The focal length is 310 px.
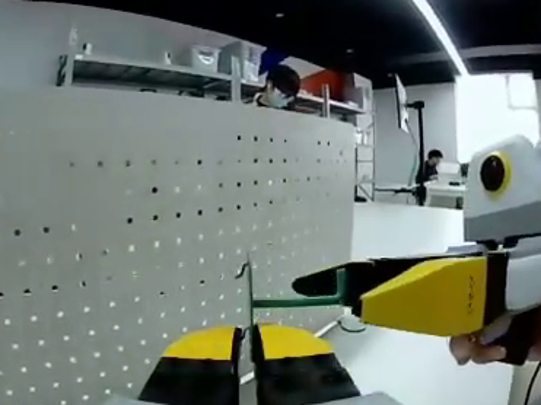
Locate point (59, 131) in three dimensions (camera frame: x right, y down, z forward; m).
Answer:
(-0.168, -0.054, 0.199)

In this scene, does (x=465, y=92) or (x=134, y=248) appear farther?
(x=465, y=92)

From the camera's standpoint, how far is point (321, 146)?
45.6cm

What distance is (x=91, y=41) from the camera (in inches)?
84.84

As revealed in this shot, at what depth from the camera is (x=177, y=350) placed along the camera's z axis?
0.083m

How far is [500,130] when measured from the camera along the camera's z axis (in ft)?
14.130

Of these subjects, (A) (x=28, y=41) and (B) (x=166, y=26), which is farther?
(B) (x=166, y=26)

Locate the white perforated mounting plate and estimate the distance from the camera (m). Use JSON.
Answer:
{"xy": [64, 248], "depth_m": 0.213}

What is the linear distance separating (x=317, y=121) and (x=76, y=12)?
2.851 m

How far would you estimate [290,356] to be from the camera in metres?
0.081

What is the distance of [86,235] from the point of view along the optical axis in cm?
22.7

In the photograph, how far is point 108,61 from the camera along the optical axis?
6.163 ft

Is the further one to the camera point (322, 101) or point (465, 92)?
point (465, 92)

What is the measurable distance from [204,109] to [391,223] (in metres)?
1.326

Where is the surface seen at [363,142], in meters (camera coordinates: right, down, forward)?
(1.548, -0.971, 4.858)

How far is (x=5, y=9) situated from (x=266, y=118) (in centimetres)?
291.5

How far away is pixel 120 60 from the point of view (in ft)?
6.378

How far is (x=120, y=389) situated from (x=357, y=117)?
16.893 ft
